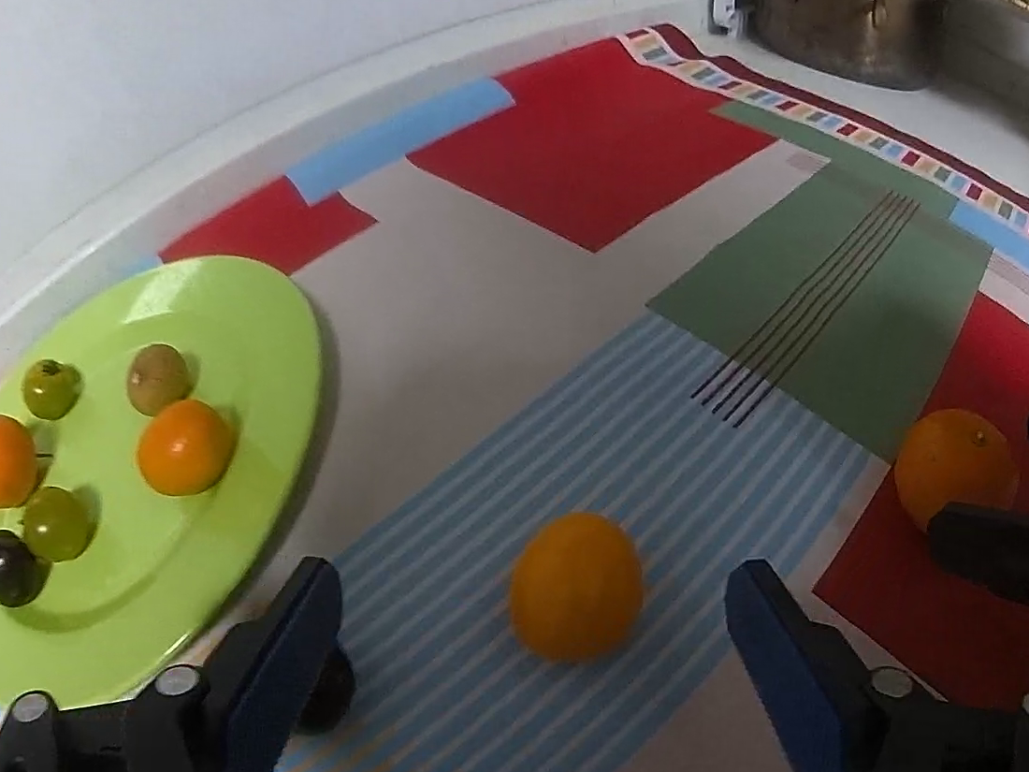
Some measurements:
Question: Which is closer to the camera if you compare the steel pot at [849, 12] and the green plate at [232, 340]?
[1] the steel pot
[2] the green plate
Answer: 2

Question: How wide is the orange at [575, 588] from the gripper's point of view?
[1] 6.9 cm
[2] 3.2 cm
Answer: 2

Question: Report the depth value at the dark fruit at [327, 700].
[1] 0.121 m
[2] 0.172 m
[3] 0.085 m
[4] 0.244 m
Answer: 1

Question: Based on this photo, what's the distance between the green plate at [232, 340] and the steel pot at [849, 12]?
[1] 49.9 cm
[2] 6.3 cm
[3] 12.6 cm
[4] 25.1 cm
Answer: 1

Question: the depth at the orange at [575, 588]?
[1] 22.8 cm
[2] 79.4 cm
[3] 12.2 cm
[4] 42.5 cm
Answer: 3

